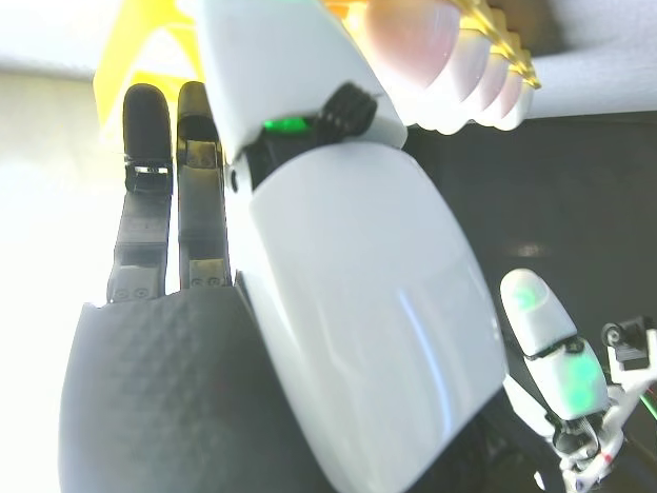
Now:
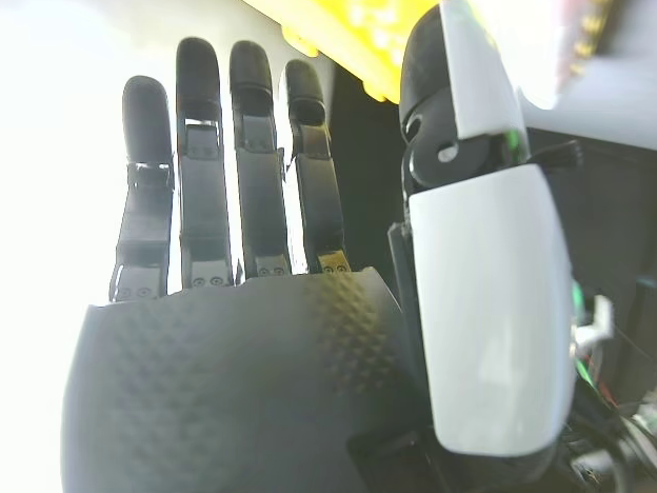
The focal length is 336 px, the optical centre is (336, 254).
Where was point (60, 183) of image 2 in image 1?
[33, 341]
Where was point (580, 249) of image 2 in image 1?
[625, 232]
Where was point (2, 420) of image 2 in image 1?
out of view
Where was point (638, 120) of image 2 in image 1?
[647, 89]
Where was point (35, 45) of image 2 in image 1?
out of view
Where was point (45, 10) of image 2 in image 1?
out of view
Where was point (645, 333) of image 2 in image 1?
out of view
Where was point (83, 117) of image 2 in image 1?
[40, 272]
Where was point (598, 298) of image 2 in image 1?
[642, 329]
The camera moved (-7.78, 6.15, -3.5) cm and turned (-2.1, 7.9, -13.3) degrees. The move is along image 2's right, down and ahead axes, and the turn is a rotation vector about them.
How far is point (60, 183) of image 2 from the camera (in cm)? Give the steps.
Same point in image 1: (33, 341)
Lens distortion: too large to triangulate
Depth ≈ 28.5 cm
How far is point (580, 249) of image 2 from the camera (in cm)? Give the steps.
Same point in image 1: (625, 232)
Lens distortion: too large to triangulate
Depth ≈ 69.6 cm
